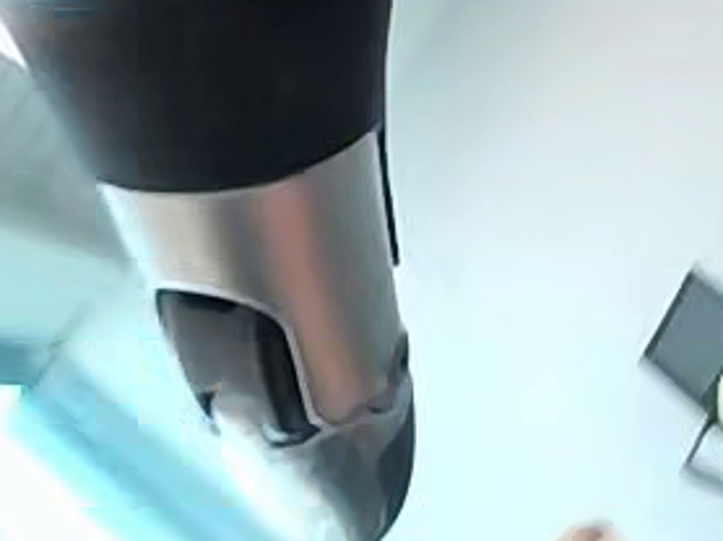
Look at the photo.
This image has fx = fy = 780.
Which has the larger distance to the camera, the point at (339, 1) or the point at (214, 217)?
the point at (214, 217)
Tell me the distance from the viewpoint to the point at (292, 152). [cm] Roughly is fine.
10 cm
What is the depth separation between the point at (284, 149) and the point at (261, 297), the farther of the two? [cm] Roughly is fine.
3 cm
How far are the point at (334, 139) and the point at (284, 149) from each other? [cm] Roughly is fine.
1 cm
Let me know the depth of the point at (274, 297). [cm] Roughly is fine.
12 cm
The point at (334, 139) — depth? [cm] Roughly is fine.
10 cm
what's the real distance the point at (339, 1) to the point at (261, 297)
[cm] Roughly is fine.
6 cm
